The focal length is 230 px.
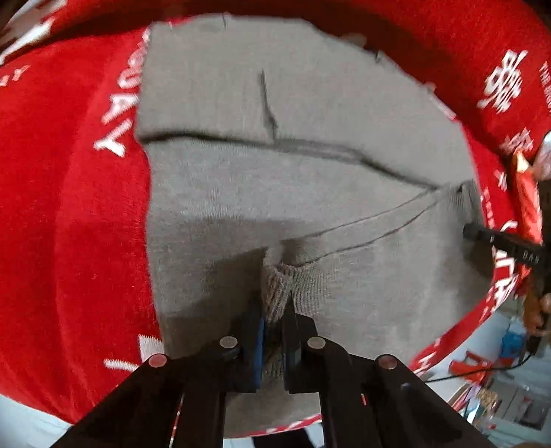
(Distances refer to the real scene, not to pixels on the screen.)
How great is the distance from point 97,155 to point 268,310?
0.174 meters

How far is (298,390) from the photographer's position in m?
0.063

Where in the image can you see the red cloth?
(60, 208)

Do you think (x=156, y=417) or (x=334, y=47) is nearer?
(x=156, y=417)

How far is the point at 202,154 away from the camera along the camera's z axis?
14.4 centimetres

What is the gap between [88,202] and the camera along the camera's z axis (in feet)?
0.436

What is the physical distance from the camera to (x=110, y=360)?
11.8 centimetres

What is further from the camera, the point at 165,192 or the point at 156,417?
the point at 165,192

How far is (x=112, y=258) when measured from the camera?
0.429 ft

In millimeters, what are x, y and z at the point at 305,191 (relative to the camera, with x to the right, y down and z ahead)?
(22, -23, 163)

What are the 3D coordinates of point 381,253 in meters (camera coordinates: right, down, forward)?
(0.084, 0.022, 0.169)

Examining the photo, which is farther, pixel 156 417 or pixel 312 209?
pixel 312 209

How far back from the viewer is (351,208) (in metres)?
0.170

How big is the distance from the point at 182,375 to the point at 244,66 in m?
0.212

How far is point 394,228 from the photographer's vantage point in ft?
0.581

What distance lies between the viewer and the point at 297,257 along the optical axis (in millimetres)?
148

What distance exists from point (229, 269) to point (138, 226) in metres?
0.070
